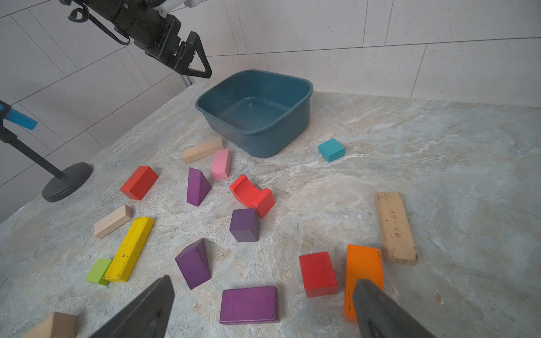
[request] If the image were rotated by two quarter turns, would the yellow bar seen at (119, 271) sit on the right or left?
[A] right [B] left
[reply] [A] right
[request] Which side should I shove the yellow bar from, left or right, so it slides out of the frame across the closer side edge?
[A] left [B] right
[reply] [B] right
